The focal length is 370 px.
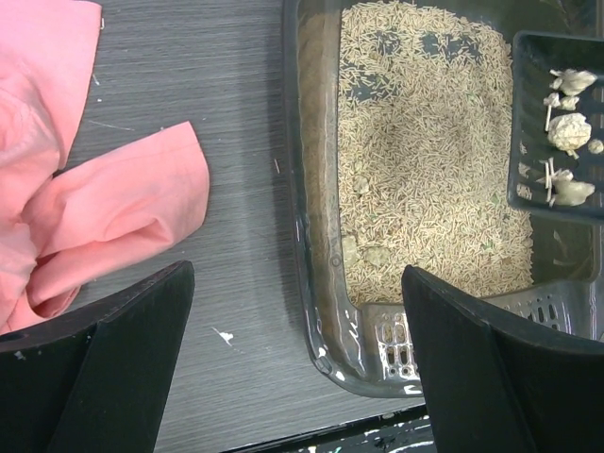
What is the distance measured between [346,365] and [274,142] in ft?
0.641

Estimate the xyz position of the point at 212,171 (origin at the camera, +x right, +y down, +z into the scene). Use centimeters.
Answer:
(-7.8, -4.9, 32.2)

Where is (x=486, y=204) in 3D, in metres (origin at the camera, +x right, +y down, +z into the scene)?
(0.176, -0.023, 0.351)

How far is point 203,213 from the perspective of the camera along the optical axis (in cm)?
31.2

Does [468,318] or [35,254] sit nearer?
[468,318]

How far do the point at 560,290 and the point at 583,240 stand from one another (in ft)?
0.171

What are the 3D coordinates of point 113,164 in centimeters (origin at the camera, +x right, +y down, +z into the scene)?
(-15.0, -5.0, 29.2)

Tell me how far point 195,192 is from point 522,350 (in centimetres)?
27.2

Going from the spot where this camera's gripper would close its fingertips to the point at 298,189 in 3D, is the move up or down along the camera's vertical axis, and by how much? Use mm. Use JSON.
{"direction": "up", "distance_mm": 45}

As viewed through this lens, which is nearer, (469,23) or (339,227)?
(339,227)

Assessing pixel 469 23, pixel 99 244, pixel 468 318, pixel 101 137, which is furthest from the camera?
pixel 469 23

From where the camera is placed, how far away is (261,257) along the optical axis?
0.328 m

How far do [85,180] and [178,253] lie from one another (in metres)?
0.091

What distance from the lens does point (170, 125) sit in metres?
0.316

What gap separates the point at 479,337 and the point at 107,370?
86 millimetres

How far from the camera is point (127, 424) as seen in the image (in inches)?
3.66

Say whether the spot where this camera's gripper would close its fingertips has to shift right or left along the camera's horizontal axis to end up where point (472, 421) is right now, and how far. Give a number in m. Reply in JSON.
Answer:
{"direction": "right", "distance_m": 0.043}

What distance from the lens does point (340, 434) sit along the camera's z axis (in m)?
0.338

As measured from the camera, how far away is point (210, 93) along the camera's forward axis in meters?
0.323

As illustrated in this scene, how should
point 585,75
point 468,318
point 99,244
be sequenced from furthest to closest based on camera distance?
point 99,244
point 585,75
point 468,318

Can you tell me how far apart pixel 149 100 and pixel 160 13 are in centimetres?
7.7

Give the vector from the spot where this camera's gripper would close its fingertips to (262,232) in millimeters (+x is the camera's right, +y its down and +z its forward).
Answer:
(-33, -13, 179)

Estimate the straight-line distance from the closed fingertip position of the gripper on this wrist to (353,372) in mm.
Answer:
140

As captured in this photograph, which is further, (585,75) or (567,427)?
(585,75)

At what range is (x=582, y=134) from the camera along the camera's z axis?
0.628ft

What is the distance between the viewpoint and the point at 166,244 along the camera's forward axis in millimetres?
288

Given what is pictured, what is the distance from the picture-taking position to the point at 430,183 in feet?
1.109
